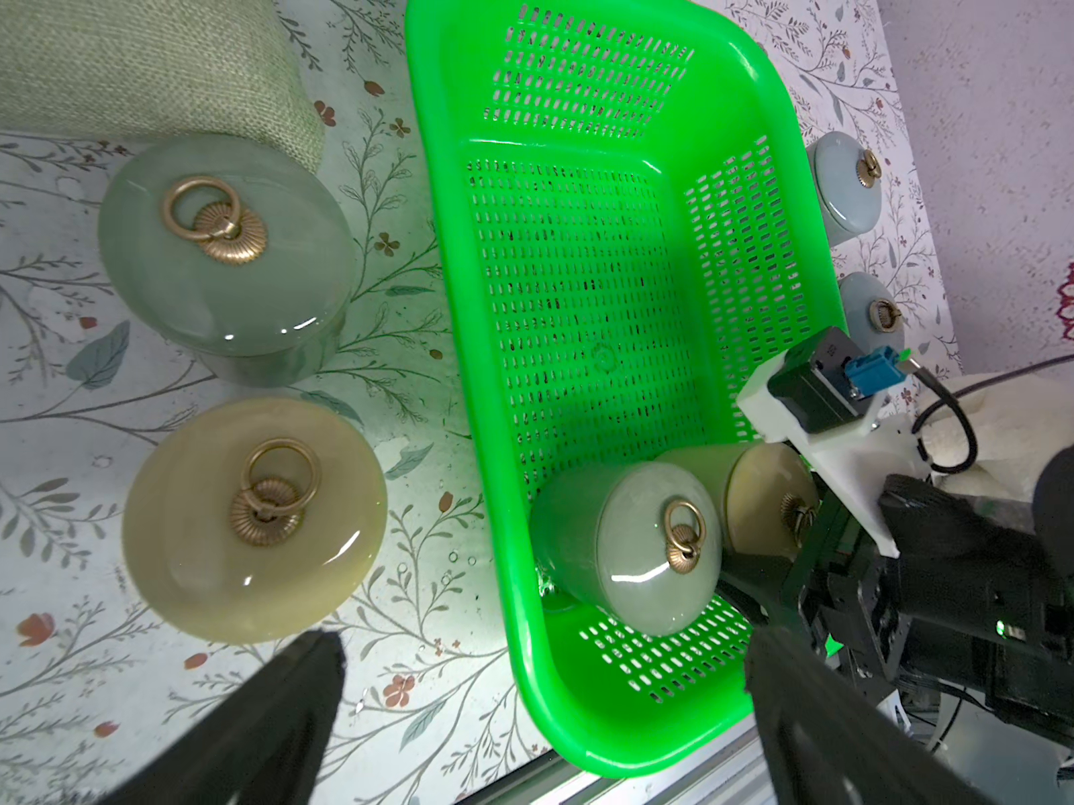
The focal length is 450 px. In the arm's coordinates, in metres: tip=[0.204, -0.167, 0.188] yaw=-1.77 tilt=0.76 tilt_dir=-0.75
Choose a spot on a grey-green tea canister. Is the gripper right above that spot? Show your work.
Grey-green tea canister: pixel (227, 247)
Where the gripper would land: (417, 543)
Error right in the image ≈ -0.082 m
Error up in the image ≈ 0.108 m
Image right, in the arm's axes = (cos(yaw), sin(yaw)) = (cos(-1.77), sin(-1.77)) = (-0.198, -0.980)
Image up, in the arm's axes = (-sin(yaw), cos(yaw)) = (0.980, -0.198)
Move = error right * image right + error up * image up = -0.082 * (-0.198, -0.980) + 0.108 * (0.980, -0.198) = (0.122, 0.059) m
New position = tip + move = (0.204, -0.167) + (0.122, 0.059) = (0.326, -0.108) m
Distance to move = sqrt(0.122^2 + 0.059^2) = 0.136 m
Lined up (within 0.02 m)? 0.136 >= 0.02, so no
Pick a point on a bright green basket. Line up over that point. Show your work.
Bright green basket: pixel (638, 270)
Where the gripper would land: (417, 543)
Error right in the image ≈ 0.155 m
Error up in the image ≈ 0.181 m
Image right, in the arm's axes = (cos(yaw), sin(yaw)) = (cos(-1.77), sin(-1.77)) = (-0.198, -0.980)
Image up, in the arm's axes = (-sin(yaw), cos(yaw)) = (0.980, -0.198)
Move = error right * image right + error up * image up = 0.155 * (-0.198, -0.980) + 0.181 * (0.980, -0.198) = (0.147, -0.188) m
New position = tip + move = (0.204, -0.167) + (0.147, -0.188) = (0.351, -0.355) m
Distance to move = sqrt(0.147^2 + (-0.188)^2) = 0.239 m
Lined up already (within 0.02 m)? 0.239 >= 0.02, so no
